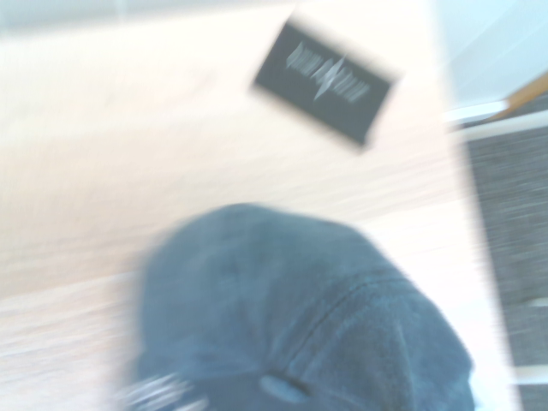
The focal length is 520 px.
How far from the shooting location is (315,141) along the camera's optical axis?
1.319 ft

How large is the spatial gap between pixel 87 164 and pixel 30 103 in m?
0.061

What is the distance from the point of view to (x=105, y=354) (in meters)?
0.361

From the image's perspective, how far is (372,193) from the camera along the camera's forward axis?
40.4 centimetres

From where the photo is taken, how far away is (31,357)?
0.352 m

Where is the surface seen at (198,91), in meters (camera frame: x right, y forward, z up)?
(-0.057, 0.394, 0.088)

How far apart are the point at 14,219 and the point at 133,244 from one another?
0.082 meters

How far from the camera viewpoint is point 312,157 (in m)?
0.400

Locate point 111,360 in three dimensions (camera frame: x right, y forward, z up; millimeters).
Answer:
(-112, 361, -106)

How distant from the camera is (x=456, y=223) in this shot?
411 mm

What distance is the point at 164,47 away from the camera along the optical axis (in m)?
0.395

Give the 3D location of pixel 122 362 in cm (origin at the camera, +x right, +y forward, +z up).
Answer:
(-10.5, 36.1, -10.8)

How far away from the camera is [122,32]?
0.394 m

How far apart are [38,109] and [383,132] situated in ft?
0.848

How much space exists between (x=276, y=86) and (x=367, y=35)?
0.290ft

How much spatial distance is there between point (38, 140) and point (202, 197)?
0.122 meters

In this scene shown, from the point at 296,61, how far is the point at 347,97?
0.048m

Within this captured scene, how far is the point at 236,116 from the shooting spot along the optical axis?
39.5 cm
